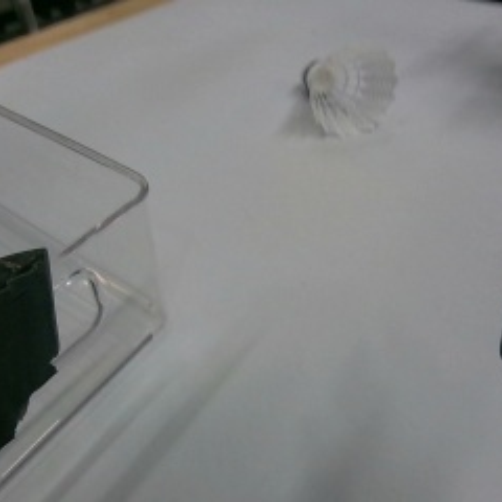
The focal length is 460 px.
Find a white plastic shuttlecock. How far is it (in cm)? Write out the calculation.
Position in the image: (352, 78)
Edges: (350, 51), (350, 134)
Size in the image = 134 − 51 = 83 px
Physical size ≈ 6.0 cm
Depth = focal length × physical size ÷ size in the image = 460 × 6.0 ÷ 83 = 33.3 cm
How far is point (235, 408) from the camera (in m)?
0.18
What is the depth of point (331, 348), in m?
0.21
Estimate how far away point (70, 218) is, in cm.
22.9
